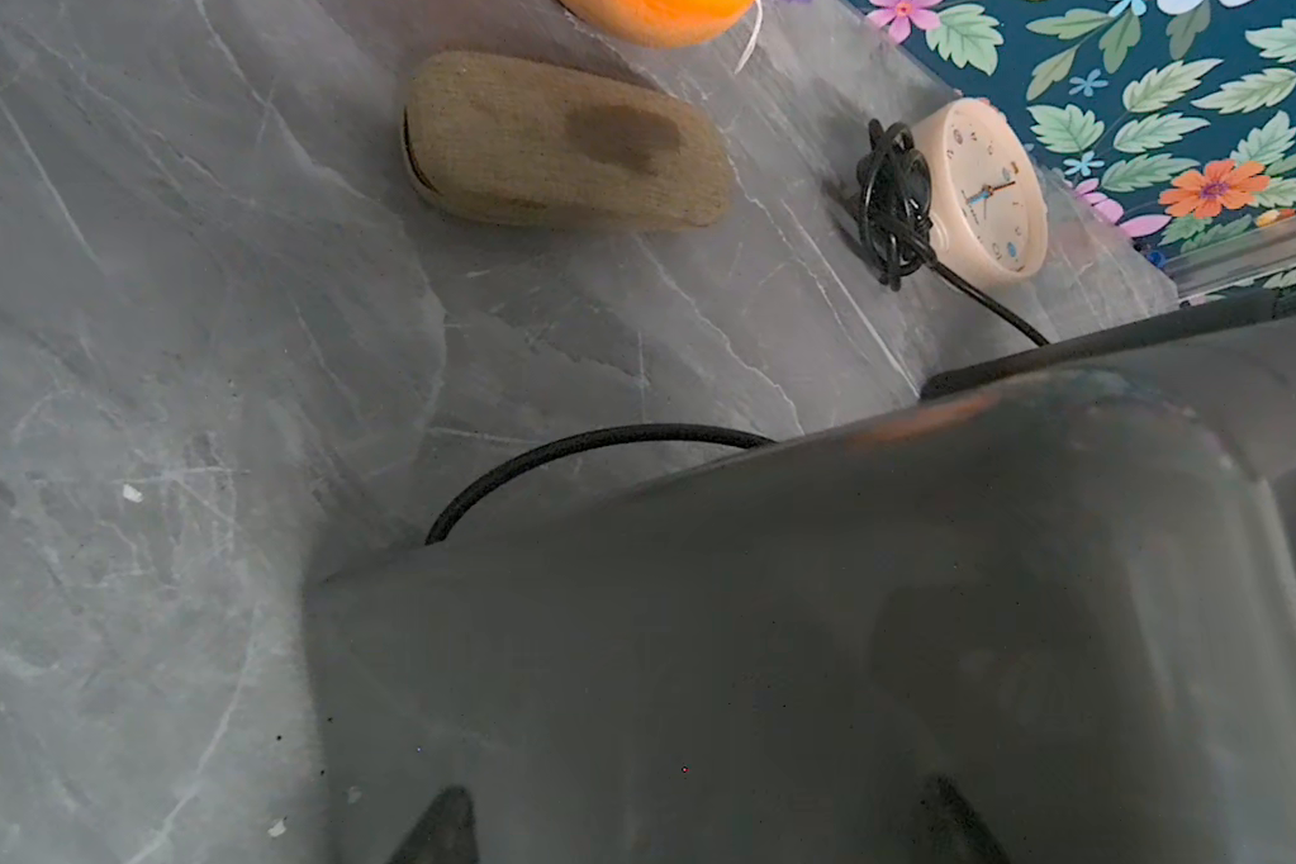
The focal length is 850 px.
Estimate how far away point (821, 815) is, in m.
0.11
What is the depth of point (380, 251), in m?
0.33
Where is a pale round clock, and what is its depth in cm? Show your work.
Pixel: (984, 188)
Edge pixels: (968, 97), (998, 284)
Size in pixels = √((998 - 968)² + (284 - 97)²) = 189 px
Actual size ≈ 13.1 cm
Distance from the camera = focal length · actual size / size in pixels = 850 · 13.1 / 189 = 58.9 cm
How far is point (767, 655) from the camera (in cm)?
11.5
